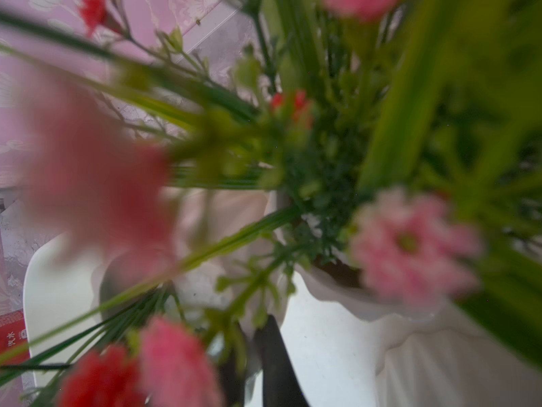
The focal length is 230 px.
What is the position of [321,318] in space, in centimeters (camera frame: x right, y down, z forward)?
(3.7, 8.0, 17.6)

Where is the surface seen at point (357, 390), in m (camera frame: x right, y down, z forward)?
(0.060, 0.122, 0.169)

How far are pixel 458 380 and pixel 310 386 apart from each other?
0.329ft

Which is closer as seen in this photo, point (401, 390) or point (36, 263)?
point (401, 390)

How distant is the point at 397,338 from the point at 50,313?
30.2 centimetres

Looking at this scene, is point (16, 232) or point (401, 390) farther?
point (16, 232)

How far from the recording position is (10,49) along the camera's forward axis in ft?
0.609

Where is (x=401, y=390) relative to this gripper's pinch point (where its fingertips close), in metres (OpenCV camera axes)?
(0.078, 0.046, 0.037)

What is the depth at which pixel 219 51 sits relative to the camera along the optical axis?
0.687 feet

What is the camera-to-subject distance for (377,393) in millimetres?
165

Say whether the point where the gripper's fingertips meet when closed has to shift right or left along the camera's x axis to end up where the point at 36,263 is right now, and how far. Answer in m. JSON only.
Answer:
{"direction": "left", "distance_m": 0.205}

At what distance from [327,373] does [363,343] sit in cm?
3.6

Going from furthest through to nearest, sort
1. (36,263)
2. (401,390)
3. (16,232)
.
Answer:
(16,232)
(36,263)
(401,390)

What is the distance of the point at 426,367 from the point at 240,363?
0.386 feet

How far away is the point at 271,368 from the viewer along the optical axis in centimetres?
6.8

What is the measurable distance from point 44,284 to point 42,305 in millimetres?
19

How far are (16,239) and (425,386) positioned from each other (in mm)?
554

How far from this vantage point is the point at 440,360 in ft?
0.433

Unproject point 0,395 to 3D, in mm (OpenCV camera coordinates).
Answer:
(-466, 307, 356)

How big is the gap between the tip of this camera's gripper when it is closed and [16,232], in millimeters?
487

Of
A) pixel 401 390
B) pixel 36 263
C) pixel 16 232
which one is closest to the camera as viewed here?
pixel 401 390

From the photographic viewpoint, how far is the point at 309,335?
17.9cm

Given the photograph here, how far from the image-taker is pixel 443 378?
0.395ft

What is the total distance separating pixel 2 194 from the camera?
384mm

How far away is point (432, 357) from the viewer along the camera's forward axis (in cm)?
13.6
